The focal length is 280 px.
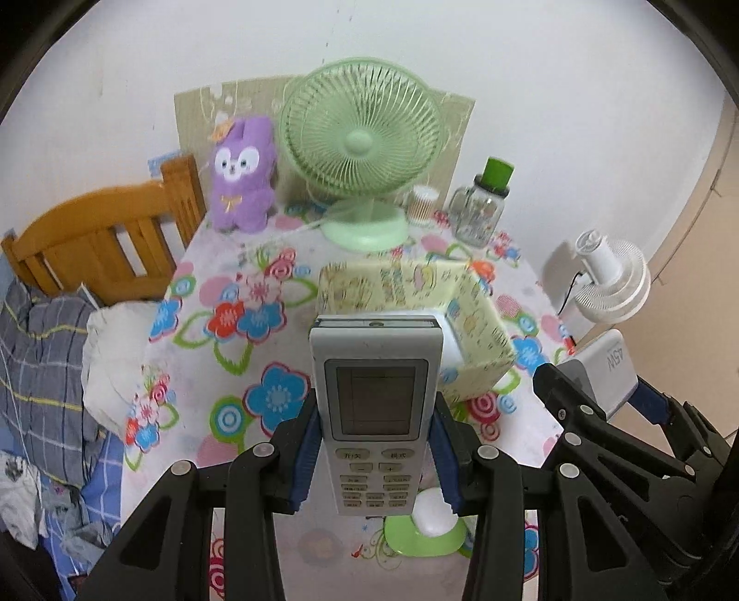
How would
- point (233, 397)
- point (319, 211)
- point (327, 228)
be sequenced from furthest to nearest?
1. point (319, 211)
2. point (327, 228)
3. point (233, 397)

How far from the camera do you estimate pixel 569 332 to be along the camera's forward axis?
49.32 inches

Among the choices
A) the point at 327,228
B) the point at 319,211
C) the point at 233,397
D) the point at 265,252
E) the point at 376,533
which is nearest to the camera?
the point at 376,533

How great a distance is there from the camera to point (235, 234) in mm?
487

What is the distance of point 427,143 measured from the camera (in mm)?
305

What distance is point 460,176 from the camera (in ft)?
1.855

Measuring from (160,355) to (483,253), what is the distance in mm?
608

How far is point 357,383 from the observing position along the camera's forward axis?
0.313 ft

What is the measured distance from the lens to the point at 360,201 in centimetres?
47.8

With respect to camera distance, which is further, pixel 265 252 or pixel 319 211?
pixel 319 211

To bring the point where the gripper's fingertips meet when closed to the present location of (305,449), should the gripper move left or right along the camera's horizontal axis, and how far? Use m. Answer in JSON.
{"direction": "left", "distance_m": 0.021}

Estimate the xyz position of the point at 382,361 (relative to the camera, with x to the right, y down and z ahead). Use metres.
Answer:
(0.003, 0.012, 0.092)

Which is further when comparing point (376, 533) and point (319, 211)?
point (319, 211)

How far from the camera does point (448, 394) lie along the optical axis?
0.964 ft

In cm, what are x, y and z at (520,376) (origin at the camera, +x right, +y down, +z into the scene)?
(21.9, 7.8, 37.6)

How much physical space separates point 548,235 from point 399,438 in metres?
0.872

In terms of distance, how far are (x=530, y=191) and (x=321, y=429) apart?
0.761 metres

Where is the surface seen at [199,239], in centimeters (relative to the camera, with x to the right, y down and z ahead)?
(-34.2, -16.5, 46.8)

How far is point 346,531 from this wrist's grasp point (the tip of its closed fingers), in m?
0.211

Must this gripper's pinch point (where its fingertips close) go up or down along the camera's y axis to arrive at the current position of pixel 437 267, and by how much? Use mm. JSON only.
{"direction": "up", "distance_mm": 106}

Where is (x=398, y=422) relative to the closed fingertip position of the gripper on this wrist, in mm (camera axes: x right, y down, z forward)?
(10, 2, -30)

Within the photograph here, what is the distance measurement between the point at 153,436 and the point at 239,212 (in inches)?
15.69

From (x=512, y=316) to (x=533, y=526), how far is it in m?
0.336

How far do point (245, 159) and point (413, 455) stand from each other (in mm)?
512

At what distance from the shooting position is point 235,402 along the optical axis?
0.997 feet

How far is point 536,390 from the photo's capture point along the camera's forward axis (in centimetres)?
13.3

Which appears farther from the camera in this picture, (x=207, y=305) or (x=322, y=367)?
(x=207, y=305)
